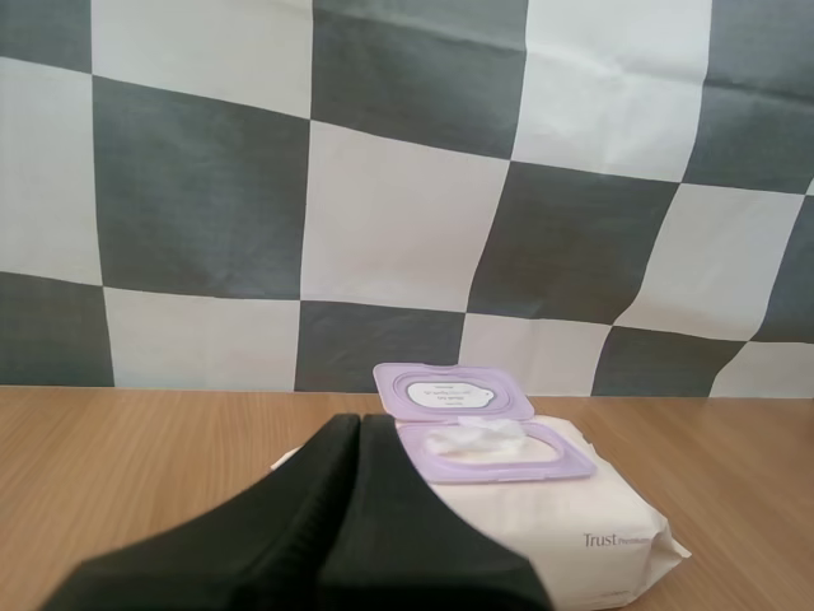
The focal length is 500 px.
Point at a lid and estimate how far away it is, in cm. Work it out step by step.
Location: (420, 393)
Endpoints: (380, 391), (526, 397)
Size in the image = sqrt((526 - 380)^2 + (397 - 391)^2) = 146 px
Actual size: about 10.9 cm
Distance = focal length * actual size / size in the image = 500 * 10.9 / 146 = 37.3 cm
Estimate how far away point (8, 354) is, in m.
0.397
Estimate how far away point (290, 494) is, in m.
0.076
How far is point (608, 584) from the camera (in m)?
0.256
